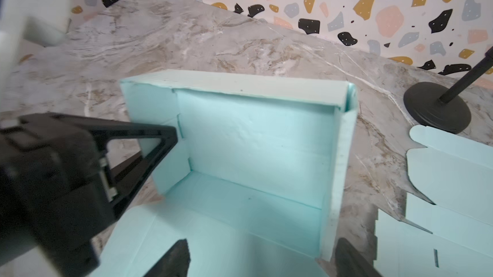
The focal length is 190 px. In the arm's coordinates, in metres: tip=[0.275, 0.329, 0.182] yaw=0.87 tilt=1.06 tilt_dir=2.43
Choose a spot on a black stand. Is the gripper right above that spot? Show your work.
Black stand: at (433, 104)
Spot straight below the gripper: (259, 266)
Gap right in the image ≈ 0.327 m
Gap up in the image ≈ 0.238 m
Image right, in the arm's axes = (cos(yaw), sin(yaw)) = (cos(0.87), sin(0.87)) = (0.645, 0.764)
Image up, in the arm's axes = (-sin(yaw), cos(yaw)) = (-0.764, 0.645)
Move = gap right × image right + gap up × image up = 0.327 × (0.645, 0.764) + 0.238 × (-0.764, 0.645) = (0.029, 0.403) m
New position = tip + move = (0.275, 0.329) + (0.029, 0.403) = (0.304, 0.732) m
Length of the move = √(0.029² + 0.403²) = 0.404 m
Lined up (within 0.02 m)? 0.404 ≥ 0.02, so no
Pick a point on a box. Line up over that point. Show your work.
Box: at (248, 178)
Spot straight below the gripper: (259, 266)
Gap right in the image ≈ -0.010 m
Gap up in the image ≈ 0.065 m
Image right, in the arm's axes = (cos(yaw), sin(yaw)) = (cos(0.87), sin(0.87)) = (0.645, 0.764)
Image up, in the arm's axes = (-sin(yaw), cos(yaw)) = (-0.764, 0.645)
Move = gap right × image right + gap up × image up = -0.010 × (0.645, 0.764) + 0.065 × (-0.764, 0.645) = (-0.056, 0.034) m
New position = tip + move = (0.275, 0.329) + (-0.056, 0.034) = (0.219, 0.363) m
Length of the move = √((-0.056)² + 0.034²) = 0.066 m
Already lined up (within 0.02 m)? 0.066 ≥ 0.02, so no
